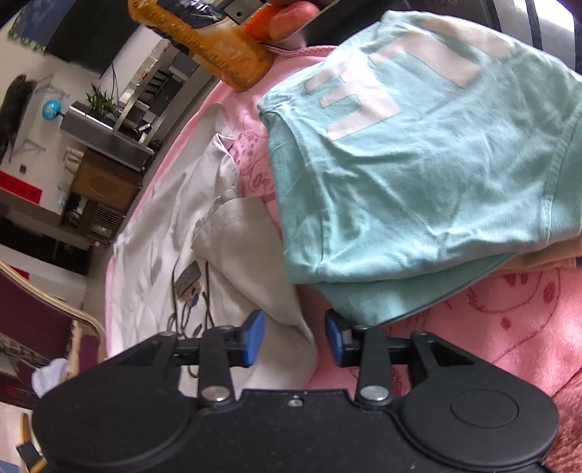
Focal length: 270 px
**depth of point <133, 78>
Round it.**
Roughly 152cm

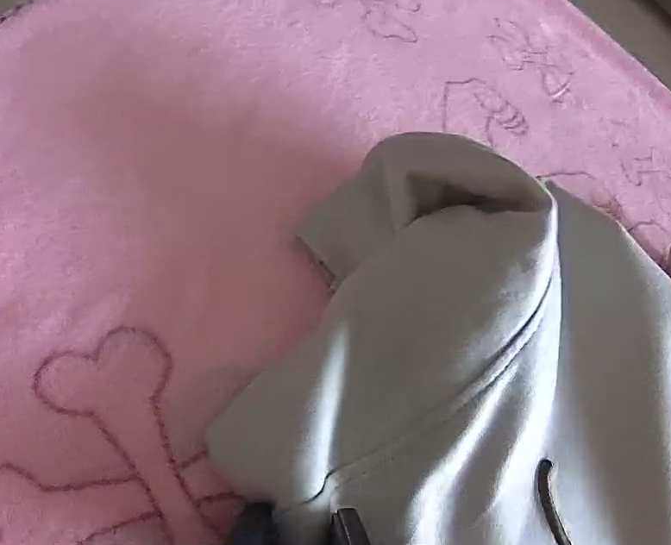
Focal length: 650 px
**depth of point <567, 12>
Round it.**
Roughly 41cm

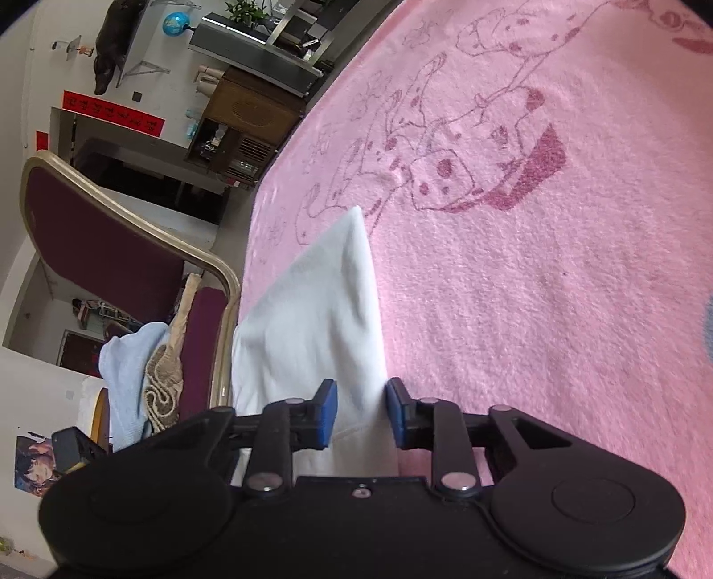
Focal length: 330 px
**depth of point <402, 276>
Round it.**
Roughly 17cm

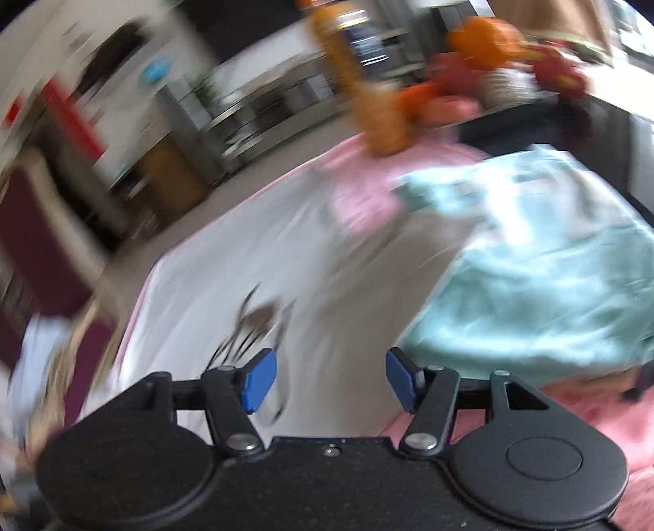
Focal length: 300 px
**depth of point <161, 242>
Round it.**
Roughly 210cm

